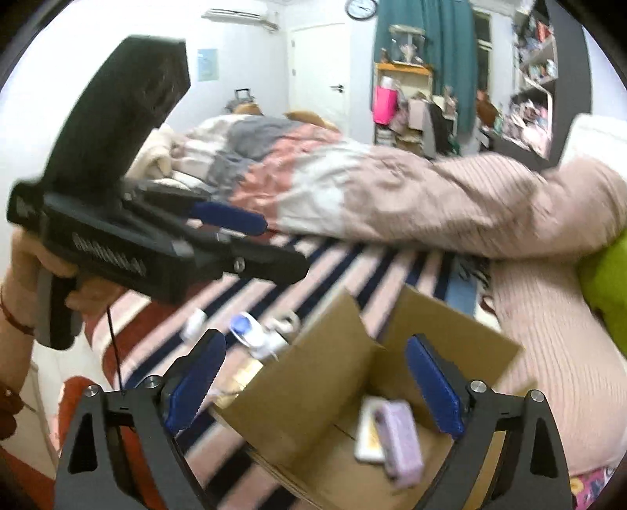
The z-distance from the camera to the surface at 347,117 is 262.7 cm.
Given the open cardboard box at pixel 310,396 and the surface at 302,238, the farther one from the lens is the surface at 302,238.
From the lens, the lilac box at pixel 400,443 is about 18.9 cm away.
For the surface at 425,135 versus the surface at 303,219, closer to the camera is the surface at 303,219.
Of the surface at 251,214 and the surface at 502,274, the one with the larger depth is the surface at 502,274.
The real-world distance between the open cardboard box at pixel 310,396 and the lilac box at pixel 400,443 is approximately 12.0 cm.
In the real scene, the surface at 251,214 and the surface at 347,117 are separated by 311.0 cm, point to point.
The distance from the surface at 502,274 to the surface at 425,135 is 159.7 cm.
